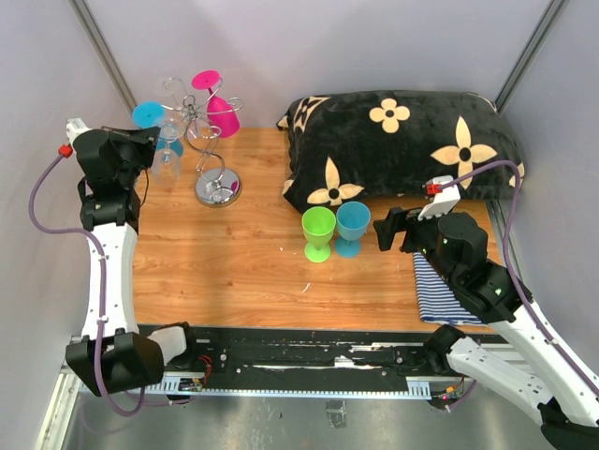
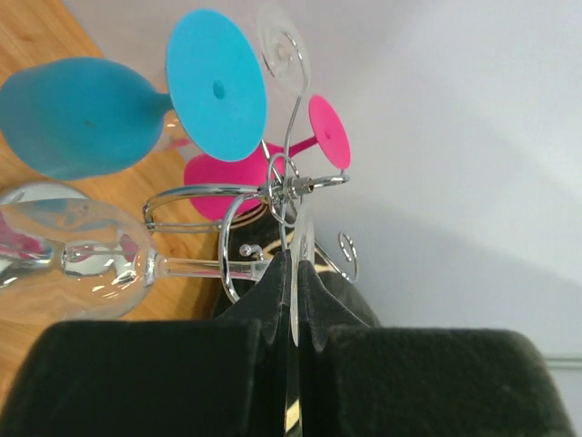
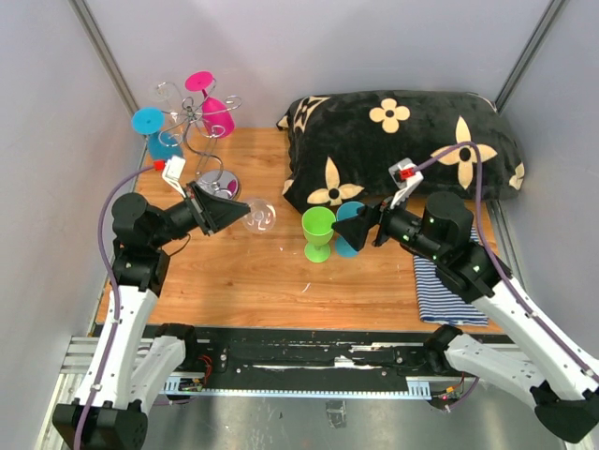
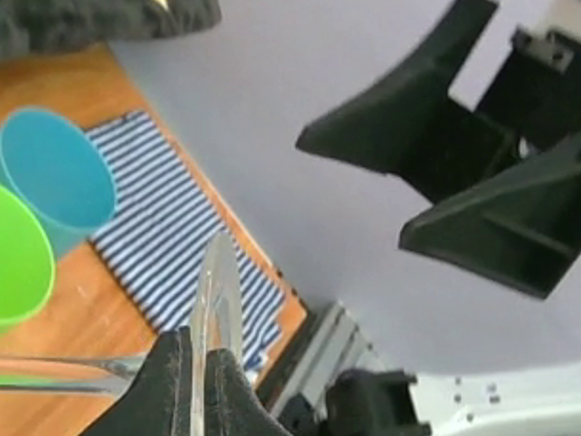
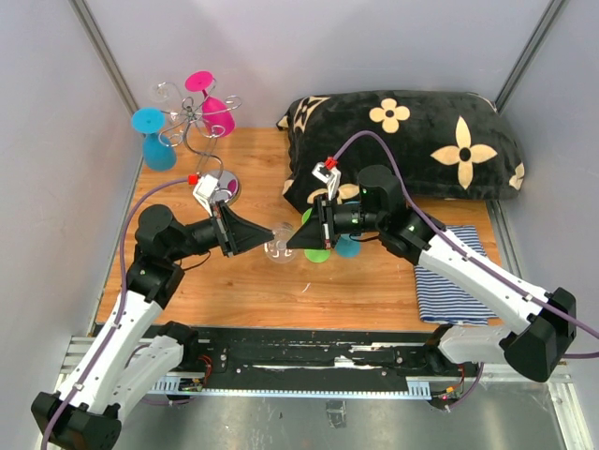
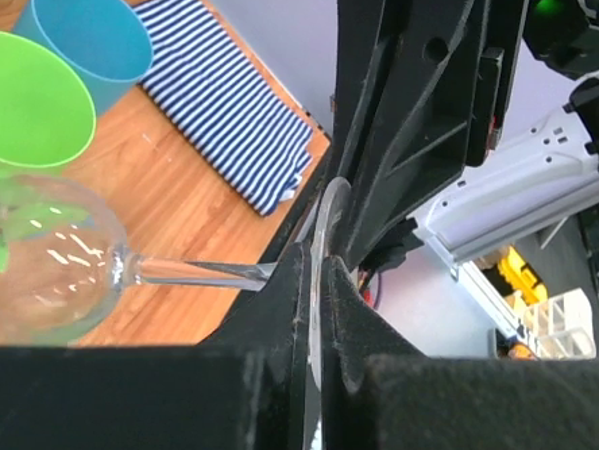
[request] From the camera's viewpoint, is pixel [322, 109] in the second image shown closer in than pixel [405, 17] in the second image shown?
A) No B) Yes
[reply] B
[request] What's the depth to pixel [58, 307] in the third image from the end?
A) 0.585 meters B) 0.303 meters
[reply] A
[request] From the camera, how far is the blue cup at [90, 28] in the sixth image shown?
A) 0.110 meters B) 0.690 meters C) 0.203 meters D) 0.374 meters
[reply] D
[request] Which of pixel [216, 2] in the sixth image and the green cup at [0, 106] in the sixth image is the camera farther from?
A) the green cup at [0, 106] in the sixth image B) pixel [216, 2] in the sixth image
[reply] B
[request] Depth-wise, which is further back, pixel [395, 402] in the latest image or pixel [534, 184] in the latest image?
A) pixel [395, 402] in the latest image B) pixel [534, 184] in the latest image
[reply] B
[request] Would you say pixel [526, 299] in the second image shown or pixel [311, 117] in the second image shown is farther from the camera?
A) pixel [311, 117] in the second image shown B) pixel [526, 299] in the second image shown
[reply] B
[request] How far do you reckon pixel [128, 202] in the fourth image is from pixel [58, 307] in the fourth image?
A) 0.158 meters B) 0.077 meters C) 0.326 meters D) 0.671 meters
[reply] A
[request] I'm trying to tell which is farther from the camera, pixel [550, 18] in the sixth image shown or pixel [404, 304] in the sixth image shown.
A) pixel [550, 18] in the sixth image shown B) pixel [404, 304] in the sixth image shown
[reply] B
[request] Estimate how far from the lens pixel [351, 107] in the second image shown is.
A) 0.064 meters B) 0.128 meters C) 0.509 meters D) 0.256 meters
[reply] C
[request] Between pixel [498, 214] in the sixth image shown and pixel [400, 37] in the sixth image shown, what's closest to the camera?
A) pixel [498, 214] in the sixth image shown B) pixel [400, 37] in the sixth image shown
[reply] B
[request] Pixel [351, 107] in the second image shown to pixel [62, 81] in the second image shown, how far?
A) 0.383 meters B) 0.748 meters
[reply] A
